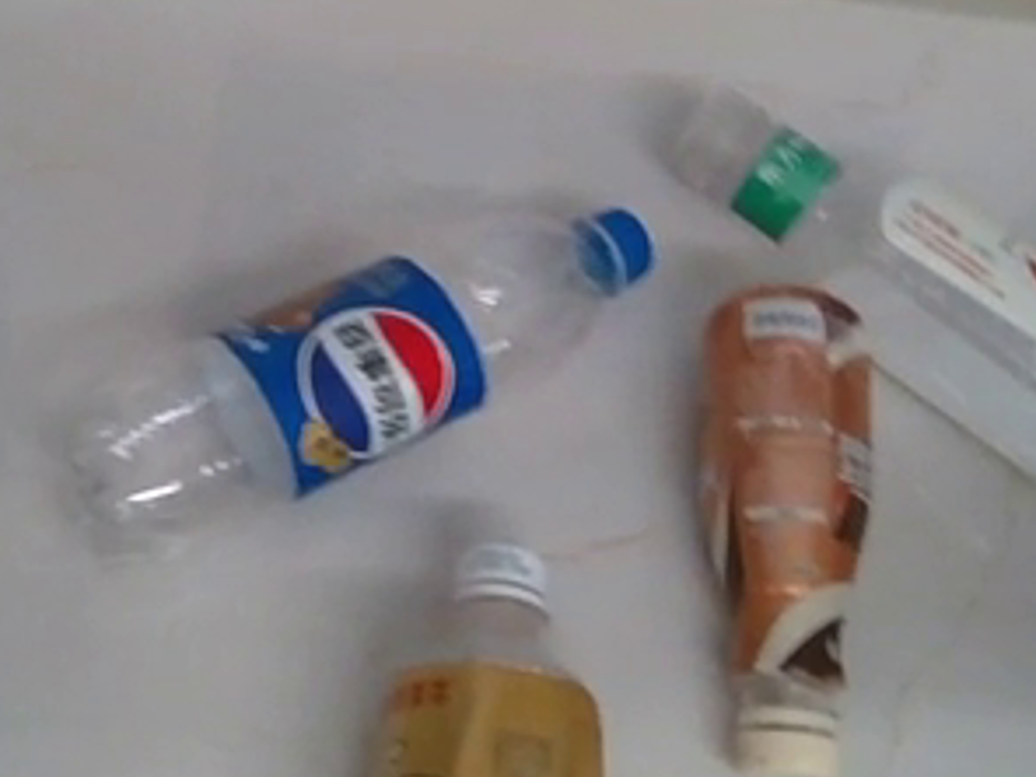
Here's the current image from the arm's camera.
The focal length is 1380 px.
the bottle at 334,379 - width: 61 mm
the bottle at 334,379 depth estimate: 441 mm
